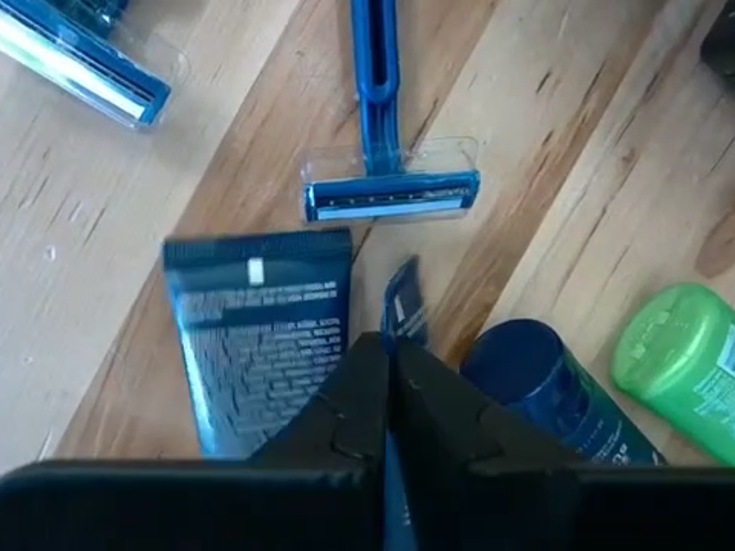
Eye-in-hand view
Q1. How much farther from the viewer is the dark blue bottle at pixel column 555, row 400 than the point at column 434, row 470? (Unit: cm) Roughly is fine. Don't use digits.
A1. Six centimetres.

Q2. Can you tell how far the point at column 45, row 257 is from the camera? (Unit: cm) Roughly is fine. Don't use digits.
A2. Eleven centimetres.

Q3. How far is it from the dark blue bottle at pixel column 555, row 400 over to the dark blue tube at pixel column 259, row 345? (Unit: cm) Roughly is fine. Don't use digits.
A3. Seven centimetres.

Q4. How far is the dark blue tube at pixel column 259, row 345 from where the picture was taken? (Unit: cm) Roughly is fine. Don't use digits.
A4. Eleven centimetres.

